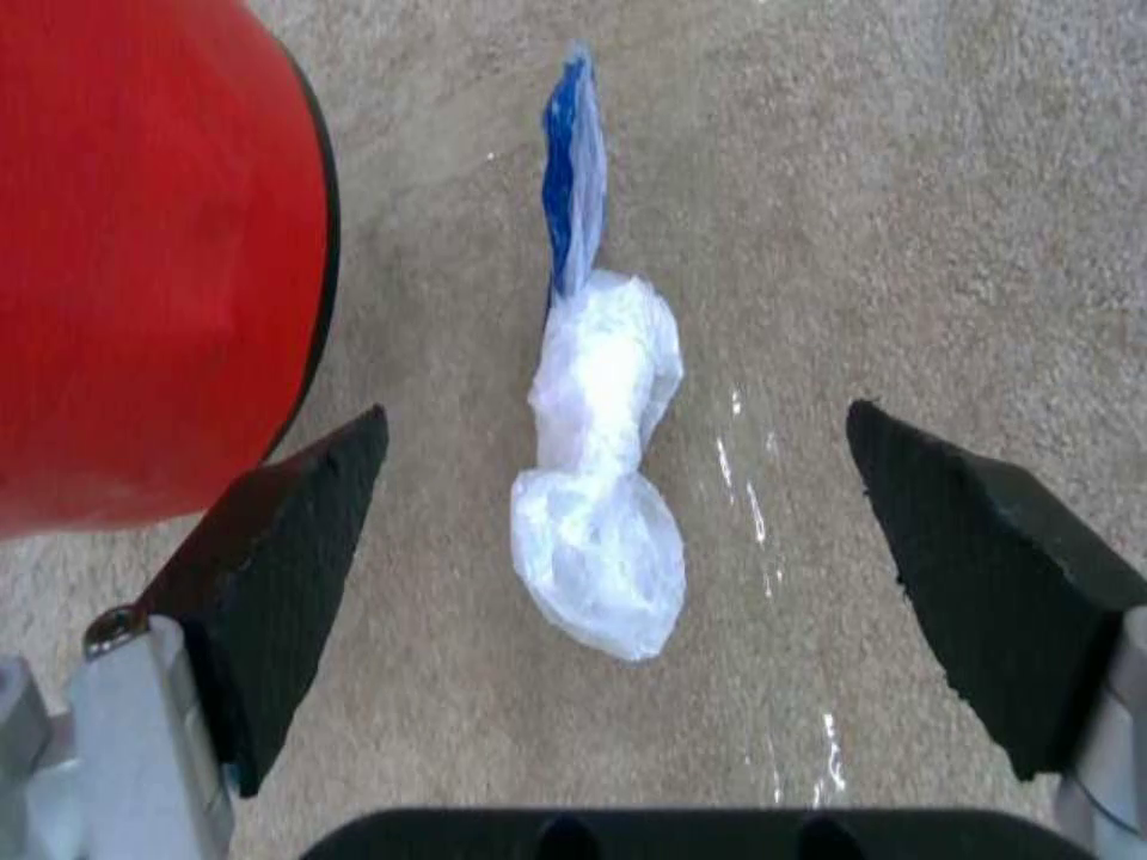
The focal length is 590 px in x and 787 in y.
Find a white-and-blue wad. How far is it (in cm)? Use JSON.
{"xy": [597, 478], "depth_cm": 22.4}
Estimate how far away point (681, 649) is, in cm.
25.3
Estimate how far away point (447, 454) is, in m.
0.31
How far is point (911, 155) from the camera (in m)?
0.26
